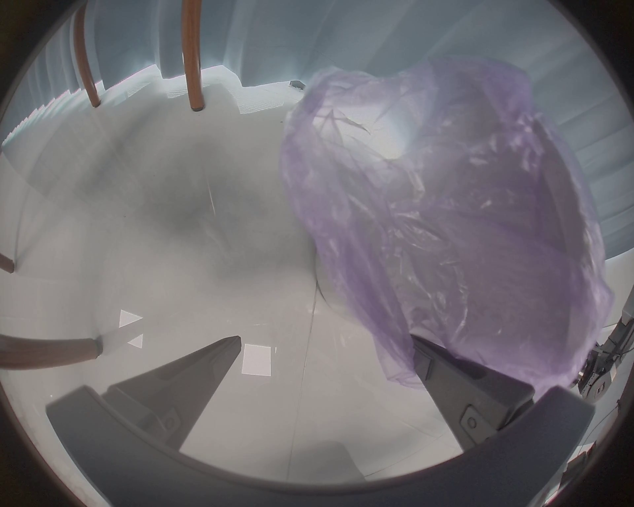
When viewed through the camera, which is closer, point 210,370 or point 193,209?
point 210,370

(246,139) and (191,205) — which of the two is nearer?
(191,205)

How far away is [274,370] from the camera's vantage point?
216 mm

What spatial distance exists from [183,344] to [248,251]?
0.15 meters

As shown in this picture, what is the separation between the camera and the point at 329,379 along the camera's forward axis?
0.24 metres

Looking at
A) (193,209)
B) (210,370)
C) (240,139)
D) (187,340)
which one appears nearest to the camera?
(210,370)

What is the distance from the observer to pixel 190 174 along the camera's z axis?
213 millimetres

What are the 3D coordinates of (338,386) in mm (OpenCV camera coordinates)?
(36, 216, 237)

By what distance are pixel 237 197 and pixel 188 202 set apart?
0.245 ft

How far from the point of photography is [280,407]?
20.1cm

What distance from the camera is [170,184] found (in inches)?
7.80

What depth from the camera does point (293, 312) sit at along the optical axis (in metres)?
0.24

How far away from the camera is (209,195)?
0.22 meters

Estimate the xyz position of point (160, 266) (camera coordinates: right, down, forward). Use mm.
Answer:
(-203, 15, 175)

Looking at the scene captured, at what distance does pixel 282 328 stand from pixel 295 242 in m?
0.13

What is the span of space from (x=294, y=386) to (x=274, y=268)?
0.18 meters

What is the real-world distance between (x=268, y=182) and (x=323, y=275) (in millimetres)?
173

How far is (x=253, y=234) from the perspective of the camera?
23.4cm

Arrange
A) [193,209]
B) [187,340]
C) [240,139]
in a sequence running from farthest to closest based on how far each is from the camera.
[240,139] → [193,209] → [187,340]

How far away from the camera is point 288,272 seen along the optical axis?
243mm

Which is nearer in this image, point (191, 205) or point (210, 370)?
point (210, 370)

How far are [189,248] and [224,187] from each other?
105 mm

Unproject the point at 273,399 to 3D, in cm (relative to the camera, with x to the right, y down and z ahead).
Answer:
(-6.3, 21.4, 20.2)
